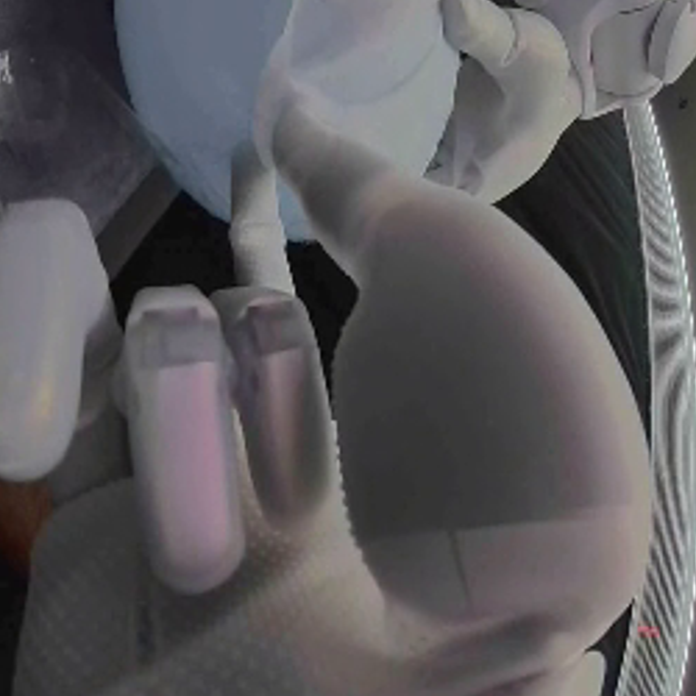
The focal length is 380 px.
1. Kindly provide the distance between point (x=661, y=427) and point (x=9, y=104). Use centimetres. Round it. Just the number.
185
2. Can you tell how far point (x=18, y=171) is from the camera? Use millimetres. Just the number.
132
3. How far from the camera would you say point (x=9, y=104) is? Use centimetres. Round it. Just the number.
11
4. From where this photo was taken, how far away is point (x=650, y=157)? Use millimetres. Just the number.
1696
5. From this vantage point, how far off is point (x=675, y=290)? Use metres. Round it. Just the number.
1.37
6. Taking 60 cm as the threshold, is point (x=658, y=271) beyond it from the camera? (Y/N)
Y
